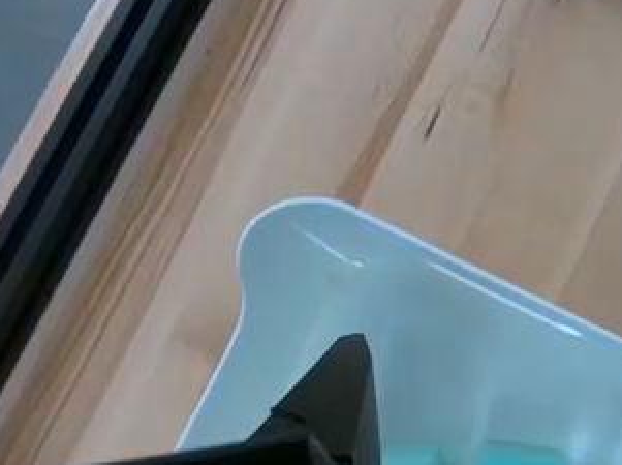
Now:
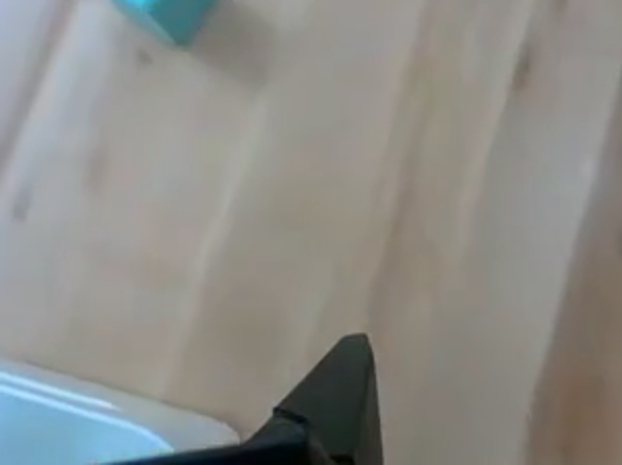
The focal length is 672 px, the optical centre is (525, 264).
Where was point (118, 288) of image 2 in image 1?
[513, 219]
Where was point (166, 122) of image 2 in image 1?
[571, 63]
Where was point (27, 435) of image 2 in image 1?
[419, 345]
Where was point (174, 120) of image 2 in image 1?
[579, 62]
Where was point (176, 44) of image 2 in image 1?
out of view
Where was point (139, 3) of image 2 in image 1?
out of view
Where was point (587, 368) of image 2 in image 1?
out of view
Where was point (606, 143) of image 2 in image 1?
out of view
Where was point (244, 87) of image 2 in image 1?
out of view
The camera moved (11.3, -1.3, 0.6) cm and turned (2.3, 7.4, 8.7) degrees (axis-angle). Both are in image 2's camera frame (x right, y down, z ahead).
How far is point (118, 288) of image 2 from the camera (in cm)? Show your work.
In image 1: (513, 219)
Lens distortion: small
Without the rotation = (513, 219) rotated by (-2.3, -7.4, -8.7) degrees = (421, 255)
Shift in x = 421 − 118 = 303 px
Pixels from centre = 421 − 525 = -104 px
Depth = (focal length × move right − pixels from centre × move ahead) ÷ shift = (672 × 11.3 − (-104) × 0.6) ÷ 303 = (7593.6 − (-62.4)) ÷ 303 = 7656 ÷ 303 = 25.3 cm
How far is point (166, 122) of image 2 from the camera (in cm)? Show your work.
In image 1: (571, 63)
Lens distortion: small
Without the rotation = (571, 63) rotated by (-2.3, -7.4, -8.7) degrees = (456, 94)
Shift in x = 456 − 166 = 290 px
Pixels from centre = 456 − 525 = -69 px
Depth = (focal length × move right − pixels from centre × move ahead) ÷ shift = (672 × 11.3 − (-69) × 0.6) ÷ 290 = (7593.6 − (-41.4)) ÷ 290 = 7635 ÷ 290 = 26.3 cm
